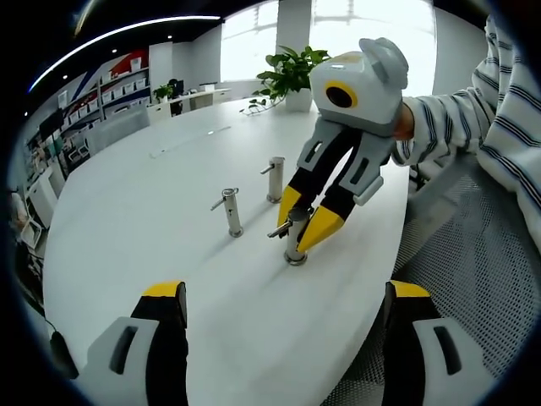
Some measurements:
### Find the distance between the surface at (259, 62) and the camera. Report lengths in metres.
2.515

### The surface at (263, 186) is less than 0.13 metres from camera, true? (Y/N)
N

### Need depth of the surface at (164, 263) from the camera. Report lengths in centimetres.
17.2

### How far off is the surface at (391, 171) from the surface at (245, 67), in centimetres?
372.1

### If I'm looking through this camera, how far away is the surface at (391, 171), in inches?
14.8

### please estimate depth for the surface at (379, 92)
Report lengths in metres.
0.094

